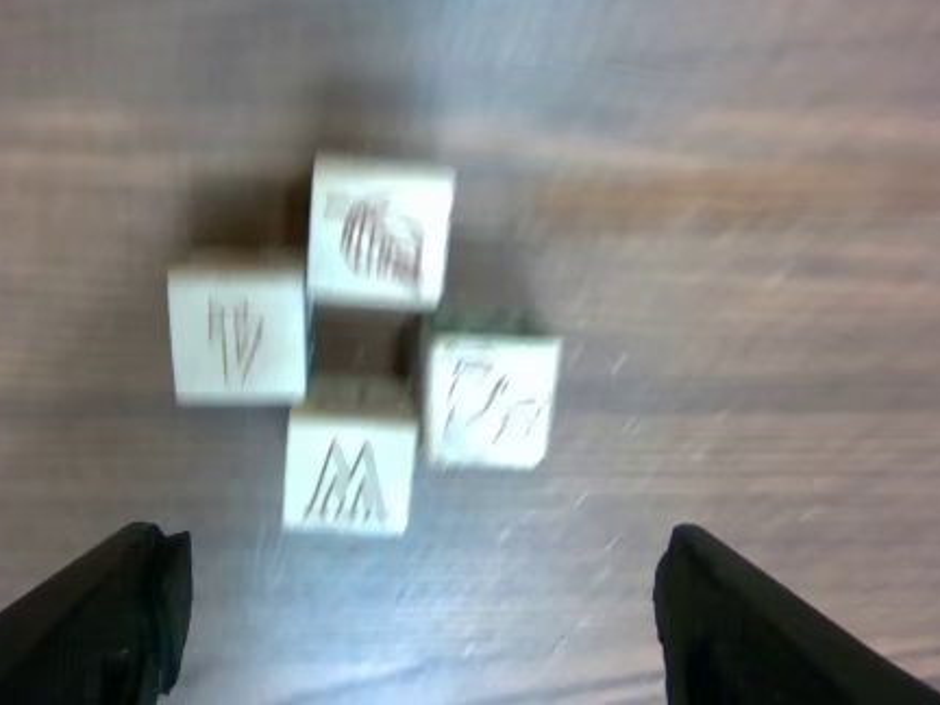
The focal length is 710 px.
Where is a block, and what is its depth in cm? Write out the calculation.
Pixel: (384, 203)
Edge pixels: (310, 228), (446, 242)
Size in pixels = √((446 - 310)² + (242 - 228)²) = 137 px
True size ≈ 2.9 cm
Distance = focal length · true size / size in pixels = 710 · 2.9 / 137 = 15.0 cm
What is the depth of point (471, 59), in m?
0.17
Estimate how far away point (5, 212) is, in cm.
17.6
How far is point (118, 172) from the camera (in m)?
0.17
